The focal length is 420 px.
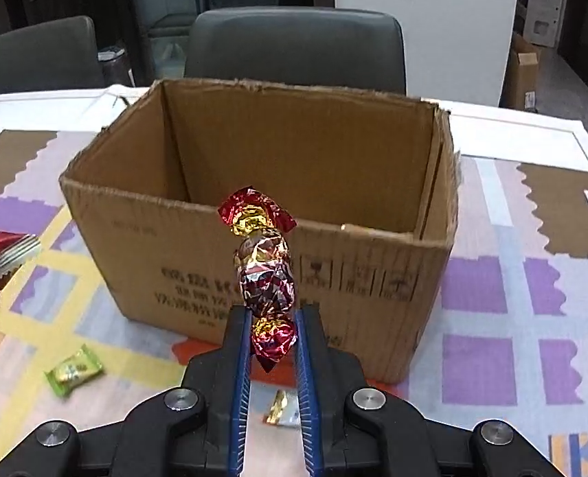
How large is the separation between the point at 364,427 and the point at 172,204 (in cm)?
16.9

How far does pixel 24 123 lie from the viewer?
63.1 cm

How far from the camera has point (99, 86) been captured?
79.7 cm

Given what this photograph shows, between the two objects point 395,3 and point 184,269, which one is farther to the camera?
point 395,3

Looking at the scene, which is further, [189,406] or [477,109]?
[477,109]

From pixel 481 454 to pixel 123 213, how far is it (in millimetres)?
220

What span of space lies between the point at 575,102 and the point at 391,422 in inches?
113.09

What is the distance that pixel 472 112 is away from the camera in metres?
0.58

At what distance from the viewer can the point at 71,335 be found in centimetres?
33.2

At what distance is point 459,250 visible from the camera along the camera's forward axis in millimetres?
390

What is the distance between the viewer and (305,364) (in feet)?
0.31

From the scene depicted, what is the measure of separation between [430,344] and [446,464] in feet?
0.88

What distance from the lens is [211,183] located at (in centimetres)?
40.0

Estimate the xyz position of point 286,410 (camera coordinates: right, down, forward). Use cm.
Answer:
(-0.5, 12.2, 28.4)

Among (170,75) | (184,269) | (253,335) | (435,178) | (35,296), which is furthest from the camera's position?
(170,75)

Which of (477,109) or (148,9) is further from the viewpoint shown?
(148,9)

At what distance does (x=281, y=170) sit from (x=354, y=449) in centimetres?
31.2

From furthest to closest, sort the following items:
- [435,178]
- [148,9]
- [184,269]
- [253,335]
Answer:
1. [148,9]
2. [435,178]
3. [184,269]
4. [253,335]

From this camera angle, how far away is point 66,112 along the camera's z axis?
645 mm

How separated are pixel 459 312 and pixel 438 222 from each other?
0.14 m

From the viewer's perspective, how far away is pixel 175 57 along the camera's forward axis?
1602mm

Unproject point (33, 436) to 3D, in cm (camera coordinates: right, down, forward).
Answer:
(-4.8, 3.8, 6.2)

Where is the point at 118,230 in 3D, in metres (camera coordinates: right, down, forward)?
(-0.108, -0.004, 0.246)
